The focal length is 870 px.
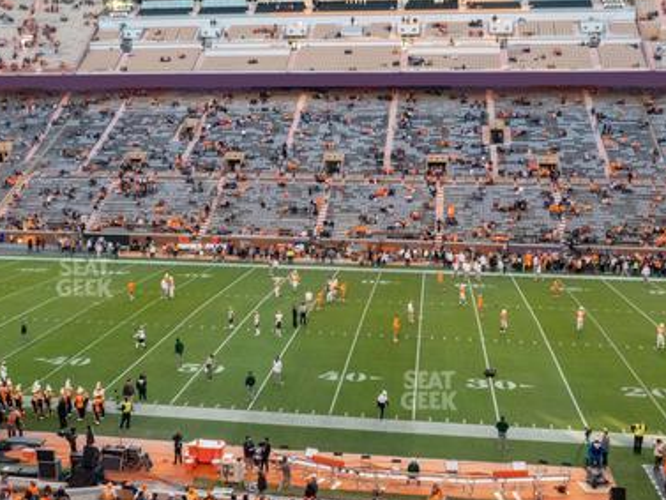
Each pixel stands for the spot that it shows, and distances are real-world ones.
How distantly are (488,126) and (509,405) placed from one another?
1559 inches

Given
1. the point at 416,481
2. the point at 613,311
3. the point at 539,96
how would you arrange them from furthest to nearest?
the point at 539,96 > the point at 613,311 > the point at 416,481

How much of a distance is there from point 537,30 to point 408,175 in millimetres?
22087

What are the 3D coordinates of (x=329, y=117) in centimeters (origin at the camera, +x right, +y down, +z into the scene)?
(-31, -943, 6326)

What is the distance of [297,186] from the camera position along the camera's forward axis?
55768 millimetres

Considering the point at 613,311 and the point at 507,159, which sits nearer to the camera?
the point at 613,311

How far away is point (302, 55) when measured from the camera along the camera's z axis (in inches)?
2732

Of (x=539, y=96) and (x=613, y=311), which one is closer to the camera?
(x=613, y=311)

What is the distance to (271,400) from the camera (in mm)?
23757

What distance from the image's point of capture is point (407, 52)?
6908 cm

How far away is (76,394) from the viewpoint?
2274cm

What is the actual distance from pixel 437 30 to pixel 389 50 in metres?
4.89

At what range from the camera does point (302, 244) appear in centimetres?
4917

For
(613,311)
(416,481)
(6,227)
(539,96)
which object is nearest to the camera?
(416,481)

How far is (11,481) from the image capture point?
17183 millimetres

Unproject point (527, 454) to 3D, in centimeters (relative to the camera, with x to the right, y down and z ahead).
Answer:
(454, 481, 2058)

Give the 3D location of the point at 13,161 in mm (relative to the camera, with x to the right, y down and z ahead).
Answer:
(-22325, -6202, 59788)

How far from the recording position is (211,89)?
66.7 m

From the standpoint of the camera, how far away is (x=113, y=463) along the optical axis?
19.3 metres

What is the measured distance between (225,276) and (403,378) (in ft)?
58.5

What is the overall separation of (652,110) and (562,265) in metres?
21.9

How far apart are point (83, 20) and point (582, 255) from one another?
1982 inches

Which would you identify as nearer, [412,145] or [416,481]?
[416,481]
